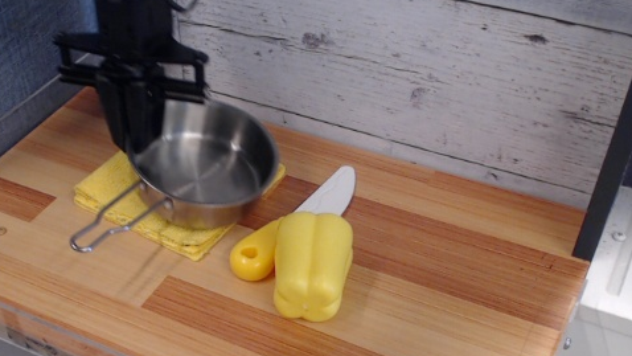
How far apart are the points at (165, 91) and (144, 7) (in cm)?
5.1
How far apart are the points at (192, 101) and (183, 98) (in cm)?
0.6
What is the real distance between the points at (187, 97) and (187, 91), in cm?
0.3
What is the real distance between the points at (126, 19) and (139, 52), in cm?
2.0
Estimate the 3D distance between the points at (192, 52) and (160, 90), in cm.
3.1
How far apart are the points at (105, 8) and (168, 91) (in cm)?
5.9
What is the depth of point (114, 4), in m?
0.457
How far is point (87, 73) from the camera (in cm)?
49.9
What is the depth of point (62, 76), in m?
0.507
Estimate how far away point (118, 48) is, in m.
0.473
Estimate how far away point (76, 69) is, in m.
0.503
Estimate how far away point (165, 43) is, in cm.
48.8
